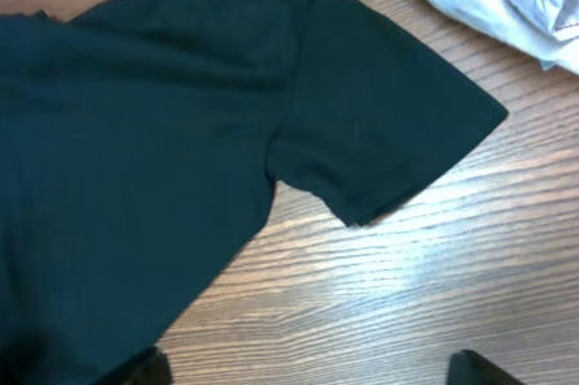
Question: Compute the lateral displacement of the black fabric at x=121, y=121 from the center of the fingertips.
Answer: Looks like 18.3 centimeters left.

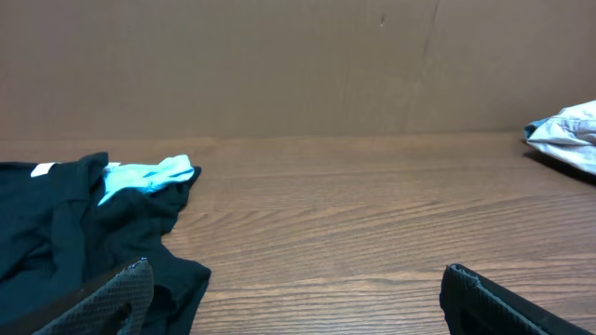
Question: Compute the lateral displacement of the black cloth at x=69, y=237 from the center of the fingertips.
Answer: Looks like 21.4 centimeters left.

